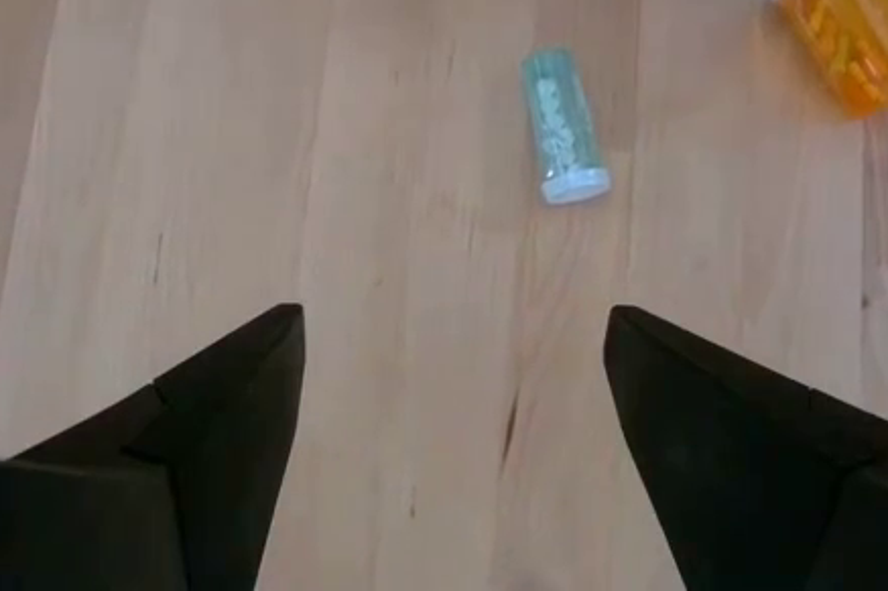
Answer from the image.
how wide would u say the teal bottle at pixel column 563, row 124 is Answer: 25 mm
Tell me the actual length of the teal bottle at pixel column 563, row 124. Answer: 69 mm
What is the true 3D distance from the teal bottle at pixel column 563, row 124 to the orange bottle at pixel column 866, row 15? Answer: 121 mm
the depth at the teal bottle at pixel column 563, row 124? Answer: 276 mm
